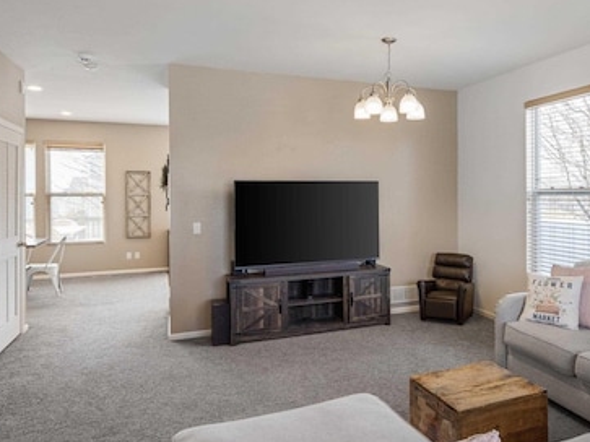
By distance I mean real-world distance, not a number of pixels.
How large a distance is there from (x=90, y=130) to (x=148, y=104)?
2.12m

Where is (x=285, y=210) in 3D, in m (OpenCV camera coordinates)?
(-0.07, -0.12, 4.96)

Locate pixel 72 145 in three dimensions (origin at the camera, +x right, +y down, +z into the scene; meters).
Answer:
(-3.64, -1.29, 8.66)

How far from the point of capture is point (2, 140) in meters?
4.65

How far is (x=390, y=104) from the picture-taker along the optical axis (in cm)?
374

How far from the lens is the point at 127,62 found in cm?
489

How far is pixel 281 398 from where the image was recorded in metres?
3.44

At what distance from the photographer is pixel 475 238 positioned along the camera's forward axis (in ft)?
17.6

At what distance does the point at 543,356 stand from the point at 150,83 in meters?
4.97

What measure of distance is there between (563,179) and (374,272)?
2072 mm

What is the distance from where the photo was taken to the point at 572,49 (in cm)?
385

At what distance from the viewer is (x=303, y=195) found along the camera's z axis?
5.00 m

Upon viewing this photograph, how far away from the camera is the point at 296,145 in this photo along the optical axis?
17.3 feet

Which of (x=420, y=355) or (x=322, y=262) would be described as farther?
(x=322, y=262)

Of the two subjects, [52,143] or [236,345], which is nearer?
[236,345]

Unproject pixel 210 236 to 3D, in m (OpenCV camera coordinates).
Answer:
(-0.81, 0.14, 5.07)

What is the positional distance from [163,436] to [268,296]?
6.21 ft

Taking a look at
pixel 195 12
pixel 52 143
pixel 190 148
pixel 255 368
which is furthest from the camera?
pixel 52 143

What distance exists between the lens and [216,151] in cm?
504

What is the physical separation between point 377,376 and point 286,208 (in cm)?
194

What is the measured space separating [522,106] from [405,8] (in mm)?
2053

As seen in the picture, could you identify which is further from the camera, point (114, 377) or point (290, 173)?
point (290, 173)

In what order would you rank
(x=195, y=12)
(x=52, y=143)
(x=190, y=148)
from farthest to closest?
(x=52, y=143) → (x=190, y=148) → (x=195, y=12)
